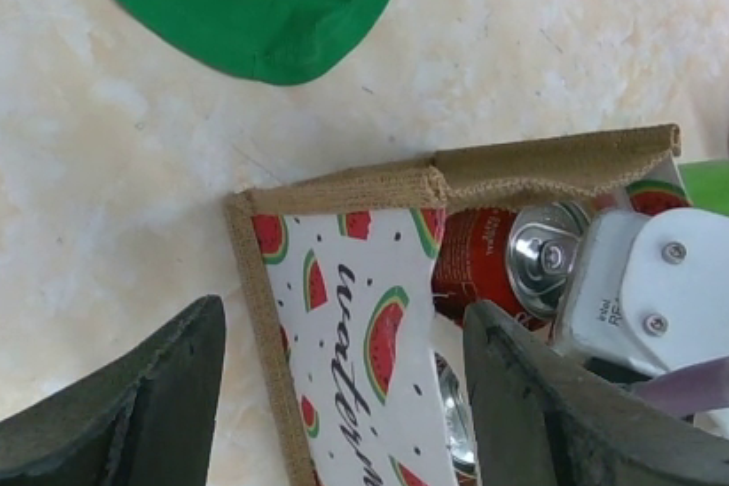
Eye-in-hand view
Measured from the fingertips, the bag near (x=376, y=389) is 4.2 in away.
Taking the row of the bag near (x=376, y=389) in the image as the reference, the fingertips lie above it.
